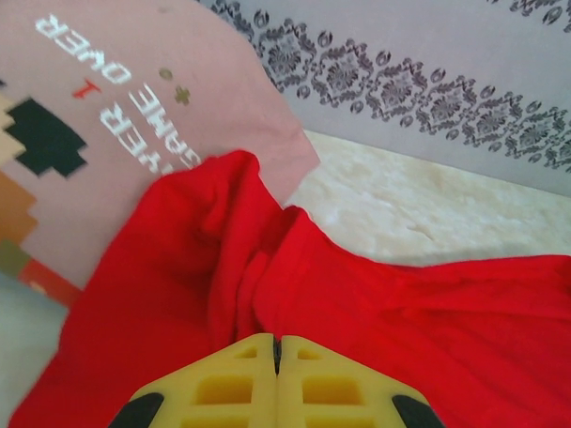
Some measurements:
What depth would a depth sensor at the camera report for the printed graphic at pixel column 46, row 143? Round it.
=> 6 inches.
I'd like the distance from the camera to the spot at column 326, row 20. Round it.
=> 13 inches.
Estimate the distance from the camera to the spot at column 177, row 212. Round it.
=> 8 inches.
